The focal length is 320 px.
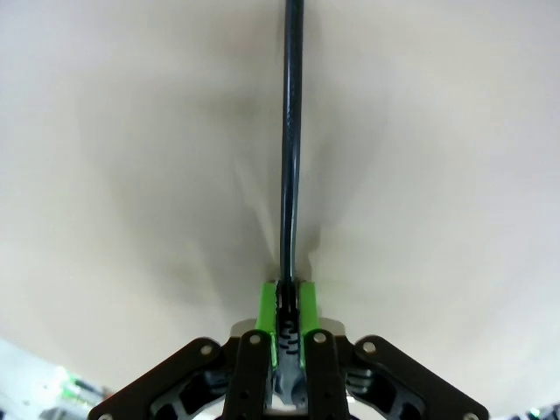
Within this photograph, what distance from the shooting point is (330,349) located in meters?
0.096

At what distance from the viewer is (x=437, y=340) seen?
0.190 m

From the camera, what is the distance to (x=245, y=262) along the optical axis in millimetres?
152

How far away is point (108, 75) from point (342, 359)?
0.139 metres

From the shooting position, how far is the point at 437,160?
12.8 cm

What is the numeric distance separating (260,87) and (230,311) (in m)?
0.117

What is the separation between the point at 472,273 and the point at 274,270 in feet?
0.383

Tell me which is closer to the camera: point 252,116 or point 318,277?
point 252,116

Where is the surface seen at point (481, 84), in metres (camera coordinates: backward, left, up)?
(-0.110, -0.088, 0.058)

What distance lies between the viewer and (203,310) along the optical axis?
0.167 metres

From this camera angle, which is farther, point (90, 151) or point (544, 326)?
point (544, 326)

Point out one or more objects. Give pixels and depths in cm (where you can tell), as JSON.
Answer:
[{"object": "tabletop", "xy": [437, 175], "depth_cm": 13.2}, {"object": "cable", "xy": [290, 131]}]

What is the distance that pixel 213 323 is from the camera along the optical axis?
0.566 ft

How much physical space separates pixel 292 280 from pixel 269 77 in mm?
90

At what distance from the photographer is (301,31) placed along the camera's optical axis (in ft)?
0.329

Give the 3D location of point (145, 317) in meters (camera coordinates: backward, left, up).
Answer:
(-0.171, 0.080, -0.060)

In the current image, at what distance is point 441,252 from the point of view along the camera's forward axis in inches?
6.01

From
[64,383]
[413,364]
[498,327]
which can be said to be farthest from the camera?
[64,383]
